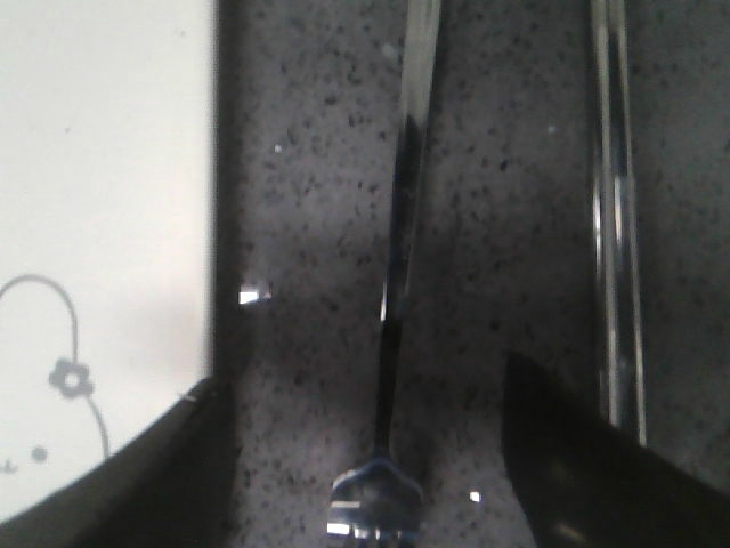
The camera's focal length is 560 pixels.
Q: distance from camera to the spot at (675, 106), in cm? No need to be exact. Tell me briefly.
A: Its depth is about 14 cm.
Q: Less than 8 cm between the lens and the spot at (509, 114)? Reply YES or NO.
A: NO
Q: Could you work out the distance between the spot at (324, 475) and the spot at (660, 73), in cm? No need to be exact. Tell me briefly.
A: Just about 14 cm.
Q: Work out how far the spot at (642, 167) is from the camera's viewpoint. Report lengths in cm. No need to be exact. Tell me briefly.
A: Depth: 15 cm.
Q: What distance separates the spot at (509, 114) from the spot at (521, 339), in cm? No need to be exact. Tell me briefly.
A: Straight line: 6 cm.
Q: For the log: distance between the spot at (560, 37) and the spot at (642, 167), in cm? No need to be exact. Tell me briefly.
A: About 4 cm, straight-line.
